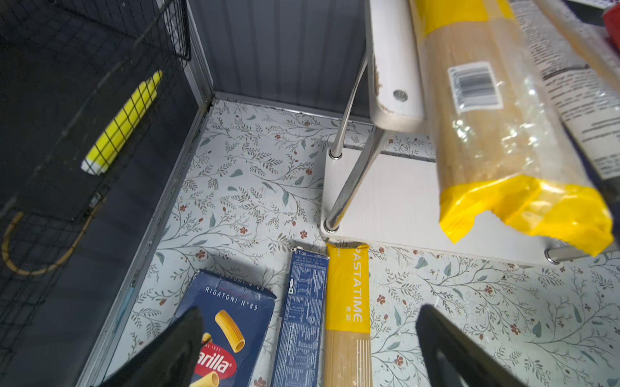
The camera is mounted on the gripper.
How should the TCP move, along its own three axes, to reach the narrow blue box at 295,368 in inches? Left: 1 inch; down: 12 inches; forward: 5 inches.
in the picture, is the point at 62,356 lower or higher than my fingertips In the picture, the point at 62,356 appears lower than the fingertips.
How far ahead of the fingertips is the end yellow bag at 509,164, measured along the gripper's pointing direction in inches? Around 2 inches.
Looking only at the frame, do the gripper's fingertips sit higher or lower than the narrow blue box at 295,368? The gripper's fingertips are higher in the frame.
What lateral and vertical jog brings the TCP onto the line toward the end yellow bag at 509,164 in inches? Right: 4 inches; up: 2 inches.
